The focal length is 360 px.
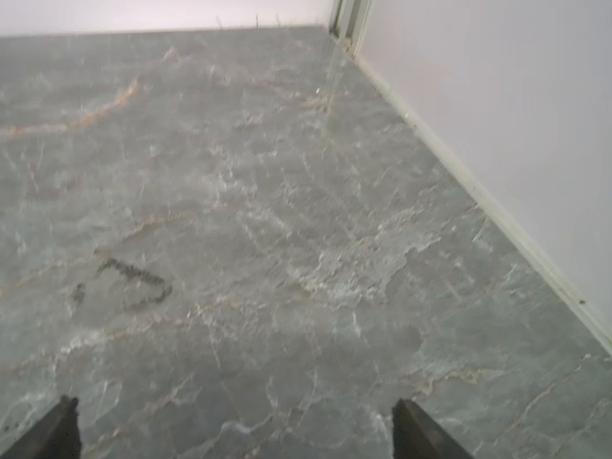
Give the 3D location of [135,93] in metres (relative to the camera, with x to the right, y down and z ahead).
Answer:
(-0.144, -0.107, 0.280)

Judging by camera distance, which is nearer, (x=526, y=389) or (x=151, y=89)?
(x=526, y=389)

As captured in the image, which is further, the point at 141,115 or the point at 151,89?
the point at 151,89

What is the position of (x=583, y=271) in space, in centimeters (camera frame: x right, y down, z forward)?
(17.7, 2.5, 28.2)

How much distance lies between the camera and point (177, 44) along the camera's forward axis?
342 millimetres

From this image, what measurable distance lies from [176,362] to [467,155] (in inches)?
11.56

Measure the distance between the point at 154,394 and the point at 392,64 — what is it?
384 mm

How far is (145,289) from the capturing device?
17.7 cm

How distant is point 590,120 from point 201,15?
1.209 ft

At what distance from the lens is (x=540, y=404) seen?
190 mm

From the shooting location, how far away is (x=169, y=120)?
265 millimetres

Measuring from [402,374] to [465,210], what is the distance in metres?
0.126

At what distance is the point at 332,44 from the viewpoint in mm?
399

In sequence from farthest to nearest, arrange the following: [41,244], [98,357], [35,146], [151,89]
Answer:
[151,89], [35,146], [41,244], [98,357]

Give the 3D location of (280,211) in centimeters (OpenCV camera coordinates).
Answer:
(-1.8, -1.1, 23.1)

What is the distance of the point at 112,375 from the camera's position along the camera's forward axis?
0.149 metres

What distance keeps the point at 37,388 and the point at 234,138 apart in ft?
0.631

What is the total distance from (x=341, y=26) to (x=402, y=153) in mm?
252

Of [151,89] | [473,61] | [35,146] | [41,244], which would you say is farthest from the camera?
[473,61]

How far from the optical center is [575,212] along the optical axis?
28.1cm

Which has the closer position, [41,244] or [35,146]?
[41,244]

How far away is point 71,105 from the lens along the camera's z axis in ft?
0.837

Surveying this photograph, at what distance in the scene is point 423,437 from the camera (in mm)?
88
